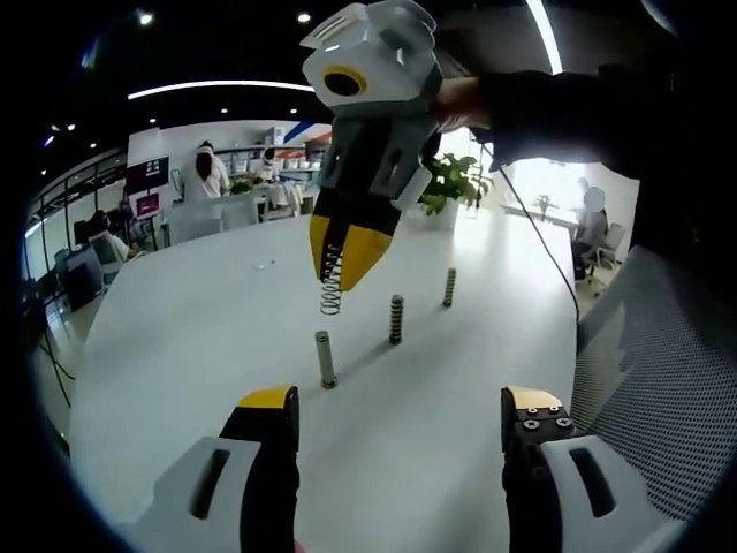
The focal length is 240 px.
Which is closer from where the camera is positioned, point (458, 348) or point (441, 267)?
point (458, 348)

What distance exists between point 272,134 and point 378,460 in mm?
4541

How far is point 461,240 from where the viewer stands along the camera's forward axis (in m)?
0.78

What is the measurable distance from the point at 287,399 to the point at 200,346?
0.24m

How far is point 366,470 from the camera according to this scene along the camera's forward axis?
135 mm

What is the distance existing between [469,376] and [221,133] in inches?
177.80

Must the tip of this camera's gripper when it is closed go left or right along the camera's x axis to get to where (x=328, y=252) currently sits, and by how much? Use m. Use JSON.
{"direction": "left", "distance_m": 0.045}

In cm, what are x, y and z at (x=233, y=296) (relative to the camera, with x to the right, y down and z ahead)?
(-26.5, 2.2, 35.9)

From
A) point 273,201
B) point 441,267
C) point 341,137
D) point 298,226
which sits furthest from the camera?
point 273,201

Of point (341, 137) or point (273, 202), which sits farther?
point (273, 202)

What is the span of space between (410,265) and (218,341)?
1.321 feet

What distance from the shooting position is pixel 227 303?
13.25 inches

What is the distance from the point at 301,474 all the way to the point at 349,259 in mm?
158

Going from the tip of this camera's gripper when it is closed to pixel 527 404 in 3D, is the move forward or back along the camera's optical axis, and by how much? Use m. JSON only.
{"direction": "back", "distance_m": 0.036}

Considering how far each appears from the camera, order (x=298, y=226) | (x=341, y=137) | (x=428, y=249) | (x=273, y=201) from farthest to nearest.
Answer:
(x=273, y=201) → (x=298, y=226) → (x=428, y=249) → (x=341, y=137)

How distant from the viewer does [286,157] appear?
10.992 feet

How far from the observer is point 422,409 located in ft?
0.63

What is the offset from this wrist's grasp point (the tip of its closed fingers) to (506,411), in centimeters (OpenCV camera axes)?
(4.9, -0.2, -2.8)

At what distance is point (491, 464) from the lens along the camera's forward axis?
0.443 ft

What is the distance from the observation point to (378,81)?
0.10m

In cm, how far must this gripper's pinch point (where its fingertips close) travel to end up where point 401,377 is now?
11.9

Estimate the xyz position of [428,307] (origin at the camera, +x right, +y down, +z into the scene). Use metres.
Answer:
(0.064, 0.035, 0.365)

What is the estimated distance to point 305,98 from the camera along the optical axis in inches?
128.10

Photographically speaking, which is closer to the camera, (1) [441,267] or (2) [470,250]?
(1) [441,267]

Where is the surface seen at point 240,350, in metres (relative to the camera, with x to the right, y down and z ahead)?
(-0.172, 0.079, 0.240)

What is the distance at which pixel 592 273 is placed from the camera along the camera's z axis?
8.007 ft

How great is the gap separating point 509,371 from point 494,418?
0.07m
